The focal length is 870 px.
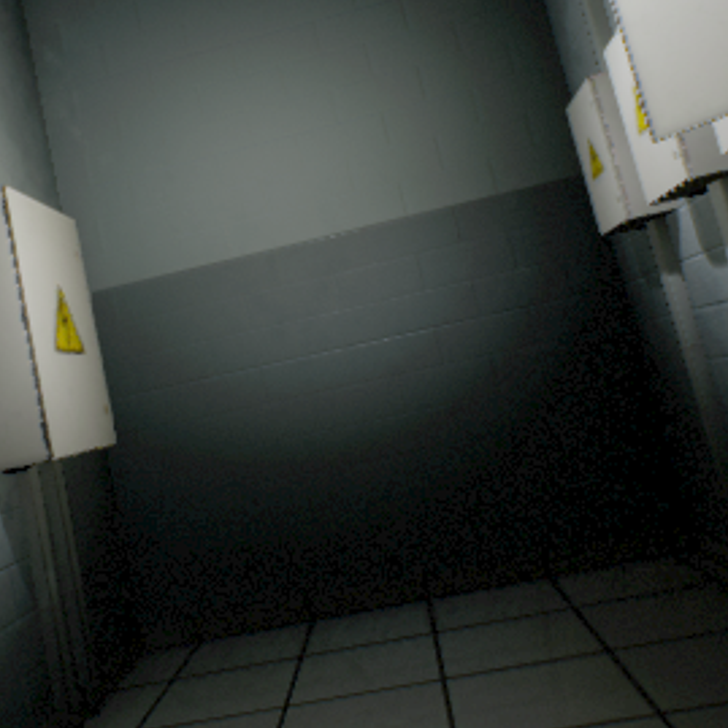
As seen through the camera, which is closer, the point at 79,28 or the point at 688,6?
the point at 688,6

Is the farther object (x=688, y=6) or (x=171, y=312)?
(x=171, y=312)

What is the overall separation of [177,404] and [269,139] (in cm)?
128

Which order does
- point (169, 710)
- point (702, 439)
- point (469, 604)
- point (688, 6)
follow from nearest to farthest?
point (688, 6) < point (169, 710) < point (702, 439) < point (469, 604)

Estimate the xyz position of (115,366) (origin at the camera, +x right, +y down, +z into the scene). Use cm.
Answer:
(-115, 0, 387)

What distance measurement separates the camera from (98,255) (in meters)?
3.87

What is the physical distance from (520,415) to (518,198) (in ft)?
3.06

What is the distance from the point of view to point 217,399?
386 centimetres

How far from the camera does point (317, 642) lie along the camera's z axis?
347 cm

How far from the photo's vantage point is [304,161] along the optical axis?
3.86 metres

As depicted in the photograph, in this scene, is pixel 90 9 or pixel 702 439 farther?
pixel 90 9

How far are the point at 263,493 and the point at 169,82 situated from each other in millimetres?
1940

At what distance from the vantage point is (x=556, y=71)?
12.6 feet

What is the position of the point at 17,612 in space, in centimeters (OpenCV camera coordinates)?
(-111, 78, 271)

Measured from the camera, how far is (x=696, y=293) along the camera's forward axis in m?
3.03

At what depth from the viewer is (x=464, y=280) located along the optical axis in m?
3.84

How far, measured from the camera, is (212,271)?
3863 mm

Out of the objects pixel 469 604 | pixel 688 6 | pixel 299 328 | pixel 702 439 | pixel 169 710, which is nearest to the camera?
pixel 688 6

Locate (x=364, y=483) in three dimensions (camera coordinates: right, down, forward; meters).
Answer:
(-0.03, 0.50, 3.84)

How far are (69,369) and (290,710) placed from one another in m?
1.32

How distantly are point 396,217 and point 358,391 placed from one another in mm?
784

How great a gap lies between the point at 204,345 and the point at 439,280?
3.56 ft

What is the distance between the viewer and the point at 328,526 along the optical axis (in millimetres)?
3839
